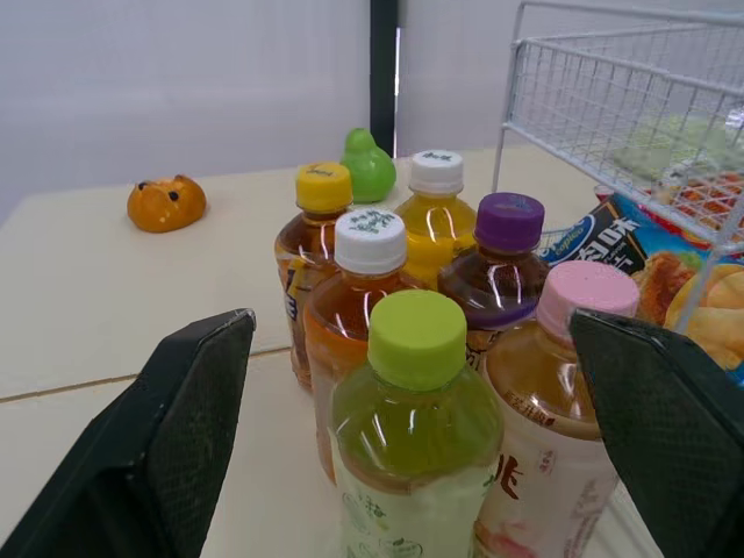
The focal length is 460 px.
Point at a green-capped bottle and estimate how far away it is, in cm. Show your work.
Pixel: (416, 455)
Edges: (330, 423), (502, 423)
Size in the image = 502 - 330 = 172 px
Physical size ≈ 5.7 cm
Depth = focal length * physical size / size in the image = 460 * 5.7 / 172 = 15.2 cm
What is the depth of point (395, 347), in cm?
13.5
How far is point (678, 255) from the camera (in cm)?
26.5
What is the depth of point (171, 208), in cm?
50.2
